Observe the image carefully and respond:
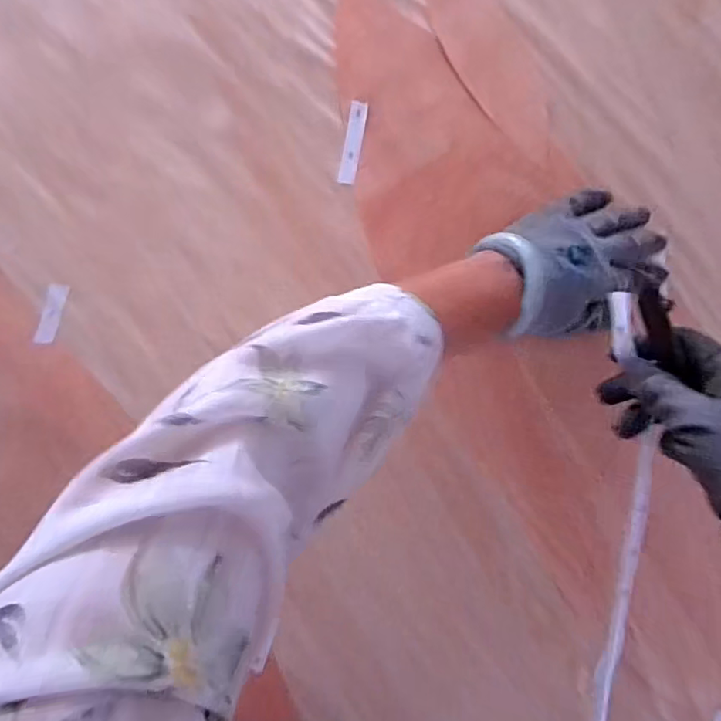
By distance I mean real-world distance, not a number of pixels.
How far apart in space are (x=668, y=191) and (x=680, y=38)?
13.2 centimetres

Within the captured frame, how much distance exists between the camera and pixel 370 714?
0.41 m

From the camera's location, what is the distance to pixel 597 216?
1.360ft

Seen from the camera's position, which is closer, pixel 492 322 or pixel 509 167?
pixel 492 322

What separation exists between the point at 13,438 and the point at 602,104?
52.9 centimetres

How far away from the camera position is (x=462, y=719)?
16.21 inches

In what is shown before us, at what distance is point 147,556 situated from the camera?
17.6 centimetres

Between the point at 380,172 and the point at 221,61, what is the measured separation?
0.15 meters

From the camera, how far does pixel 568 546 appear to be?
0.43 metres

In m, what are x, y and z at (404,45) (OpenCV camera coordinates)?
(0.035, -0.248, 0.432)

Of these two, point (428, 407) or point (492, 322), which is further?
point (428, 407)

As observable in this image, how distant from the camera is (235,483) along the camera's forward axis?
0.641ft

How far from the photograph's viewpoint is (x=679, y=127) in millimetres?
459

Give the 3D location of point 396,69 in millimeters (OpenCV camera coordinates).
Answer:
(28, -227, 430)

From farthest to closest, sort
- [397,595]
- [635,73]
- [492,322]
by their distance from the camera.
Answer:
[635,73] → [397,595] → [492,322]

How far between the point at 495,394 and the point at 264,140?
0.865ft

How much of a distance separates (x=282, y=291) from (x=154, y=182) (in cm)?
12.5

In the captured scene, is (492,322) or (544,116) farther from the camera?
(544,116)

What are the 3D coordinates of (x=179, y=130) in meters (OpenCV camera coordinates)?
(-0.137, -0.175, 0.416)

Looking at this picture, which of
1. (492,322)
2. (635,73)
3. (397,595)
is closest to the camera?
(492,322)

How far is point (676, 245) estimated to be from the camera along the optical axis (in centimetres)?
45.7

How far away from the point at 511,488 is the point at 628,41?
379 mm

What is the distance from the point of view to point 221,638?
17.5cm
